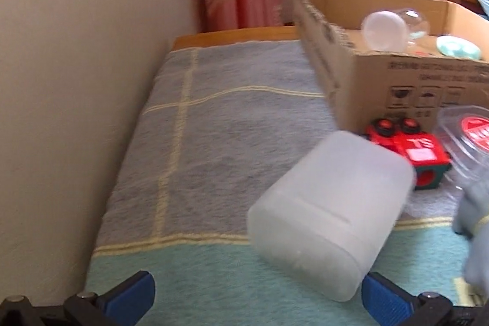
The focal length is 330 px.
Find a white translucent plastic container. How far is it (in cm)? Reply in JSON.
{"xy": [323, 222], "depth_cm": 14.2}
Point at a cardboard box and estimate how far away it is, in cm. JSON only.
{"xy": [366, 86], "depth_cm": 19.9}
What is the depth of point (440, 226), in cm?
18.6
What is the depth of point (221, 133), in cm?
25.0
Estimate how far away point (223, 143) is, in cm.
24.2
